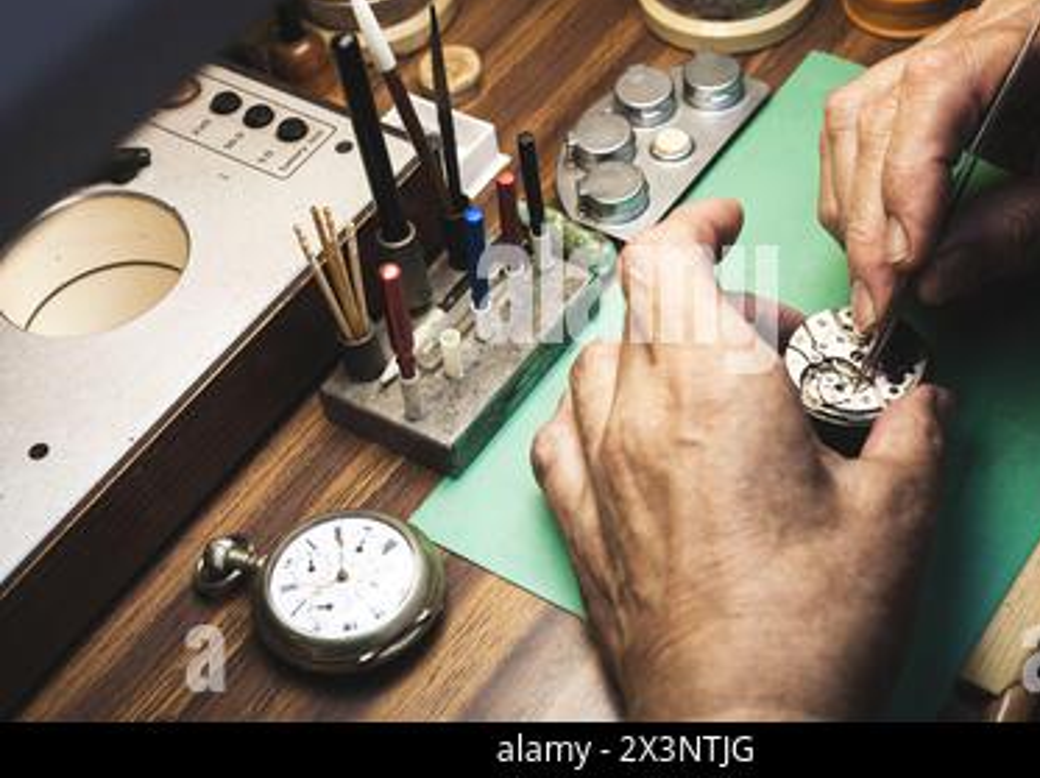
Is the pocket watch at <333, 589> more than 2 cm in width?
yes
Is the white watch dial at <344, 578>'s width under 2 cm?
no
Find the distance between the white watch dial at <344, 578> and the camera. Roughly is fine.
64 cm
